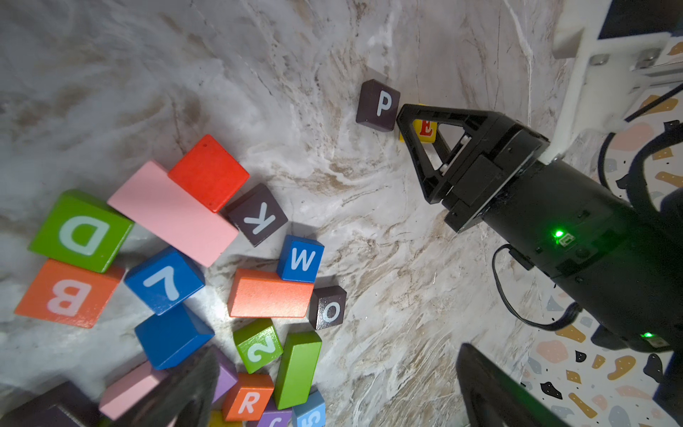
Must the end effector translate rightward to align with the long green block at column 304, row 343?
no
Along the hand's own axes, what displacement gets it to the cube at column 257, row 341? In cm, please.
left 6.0 cm, down 6.9 cm and forward 6.1 cm
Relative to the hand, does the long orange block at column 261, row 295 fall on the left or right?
left
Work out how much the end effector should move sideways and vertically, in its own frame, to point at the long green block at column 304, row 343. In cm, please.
left 2.8 cm and down 9.2 cm
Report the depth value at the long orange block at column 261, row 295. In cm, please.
17.5 cm
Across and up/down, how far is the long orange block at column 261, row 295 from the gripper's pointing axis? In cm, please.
left 5.5 cm and down 3.6 cm
